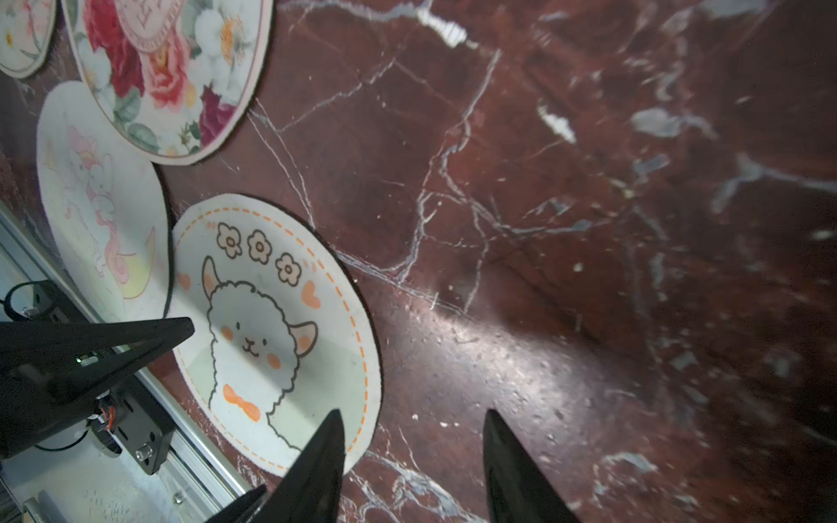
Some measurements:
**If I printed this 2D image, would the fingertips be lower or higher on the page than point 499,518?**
Higher

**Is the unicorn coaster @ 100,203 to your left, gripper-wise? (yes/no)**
Yes

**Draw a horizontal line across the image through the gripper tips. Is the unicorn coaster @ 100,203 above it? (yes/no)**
Yes

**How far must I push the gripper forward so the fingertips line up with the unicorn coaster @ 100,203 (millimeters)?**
~151 mm

